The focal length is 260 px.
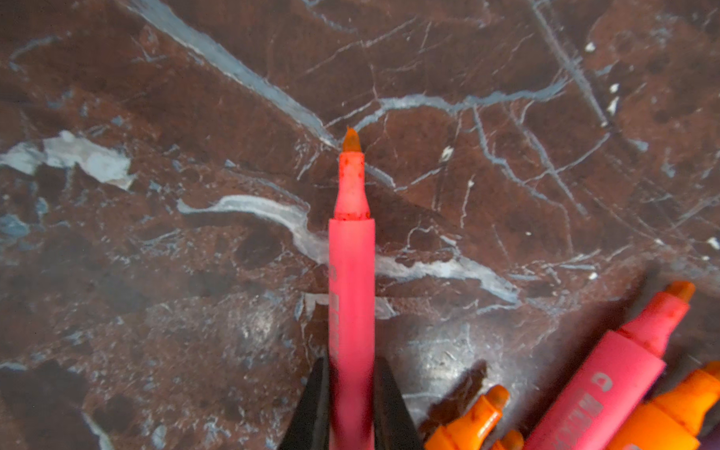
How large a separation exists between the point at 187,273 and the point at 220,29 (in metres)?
0.081

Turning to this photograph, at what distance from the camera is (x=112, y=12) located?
0.285 feet

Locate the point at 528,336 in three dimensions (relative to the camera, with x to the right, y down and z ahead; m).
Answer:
(0.062, 0.038, 0.101)

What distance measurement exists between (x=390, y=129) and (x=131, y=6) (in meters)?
0.096

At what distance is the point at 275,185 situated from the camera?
3.68 inches

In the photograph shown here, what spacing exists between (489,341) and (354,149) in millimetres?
82

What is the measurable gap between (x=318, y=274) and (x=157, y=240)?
0.060 metres

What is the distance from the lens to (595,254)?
9.9 centimetres

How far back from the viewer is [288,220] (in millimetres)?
95

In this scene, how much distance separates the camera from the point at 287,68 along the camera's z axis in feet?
0.296

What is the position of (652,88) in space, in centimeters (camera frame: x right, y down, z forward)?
(10.1, -4.4, 9.4)

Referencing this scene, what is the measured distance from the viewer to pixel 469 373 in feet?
0.333

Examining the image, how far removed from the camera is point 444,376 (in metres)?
0.101

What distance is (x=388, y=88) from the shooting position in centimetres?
9.2
